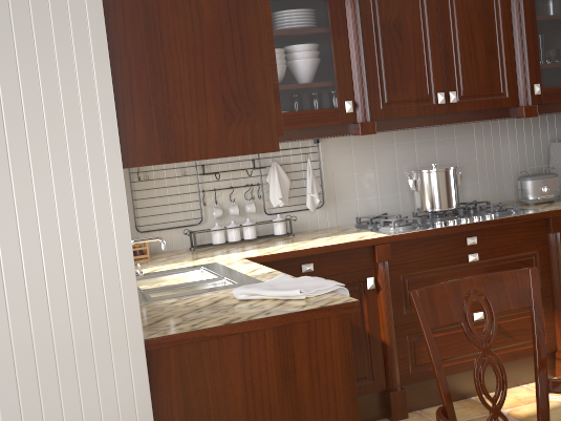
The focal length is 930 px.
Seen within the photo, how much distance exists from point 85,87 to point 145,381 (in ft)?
2.45

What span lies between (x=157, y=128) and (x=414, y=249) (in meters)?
1.89

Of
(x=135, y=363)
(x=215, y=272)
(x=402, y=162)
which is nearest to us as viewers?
(x=135, y=363)

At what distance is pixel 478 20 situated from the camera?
4.24 m

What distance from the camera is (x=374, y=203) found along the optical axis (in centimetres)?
462

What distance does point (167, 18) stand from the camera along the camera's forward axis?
8.04 ft

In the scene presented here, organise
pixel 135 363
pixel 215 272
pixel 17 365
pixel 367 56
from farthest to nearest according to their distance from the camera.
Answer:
pixel 367 56 → pixel 215 272 → pixel 135 363 → pixel 17 365

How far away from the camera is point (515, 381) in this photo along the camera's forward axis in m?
4.29

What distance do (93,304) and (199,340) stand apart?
336mm

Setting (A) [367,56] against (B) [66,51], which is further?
(A) [367,56]

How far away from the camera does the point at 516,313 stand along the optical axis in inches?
167

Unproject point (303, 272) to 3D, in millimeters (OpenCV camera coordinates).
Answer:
(98, 259, 3898)

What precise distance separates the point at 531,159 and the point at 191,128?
2880mm

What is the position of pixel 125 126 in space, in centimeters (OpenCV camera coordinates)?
(-40, -22, 243)

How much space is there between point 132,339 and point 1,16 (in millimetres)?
829

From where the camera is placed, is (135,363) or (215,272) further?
(215,272)

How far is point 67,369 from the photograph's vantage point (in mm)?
2222

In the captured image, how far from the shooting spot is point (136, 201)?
427 cm

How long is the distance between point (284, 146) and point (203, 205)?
0.48 metres

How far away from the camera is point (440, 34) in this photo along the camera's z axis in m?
4.18

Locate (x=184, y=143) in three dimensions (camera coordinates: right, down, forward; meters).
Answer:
(-0.25, -0.18, 2.48)

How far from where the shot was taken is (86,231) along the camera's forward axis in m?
2.27
